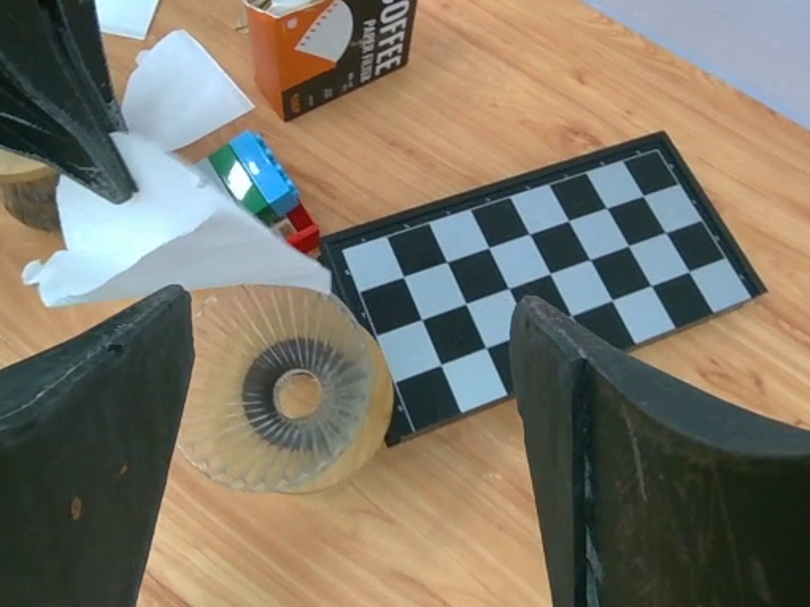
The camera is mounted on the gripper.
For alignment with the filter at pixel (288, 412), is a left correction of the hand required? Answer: Yep
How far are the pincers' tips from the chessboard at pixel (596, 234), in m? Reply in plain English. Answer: The chessboard at pixel (596, 234) lies roughly 0.430 m from the fingertips.
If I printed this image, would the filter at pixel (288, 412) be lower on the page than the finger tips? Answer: Yep.
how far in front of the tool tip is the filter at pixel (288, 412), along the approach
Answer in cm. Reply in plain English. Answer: The forward offset of the filter at pixel (288, 412) from the gripper's fingertips along the tool axis is 7.1 cm.
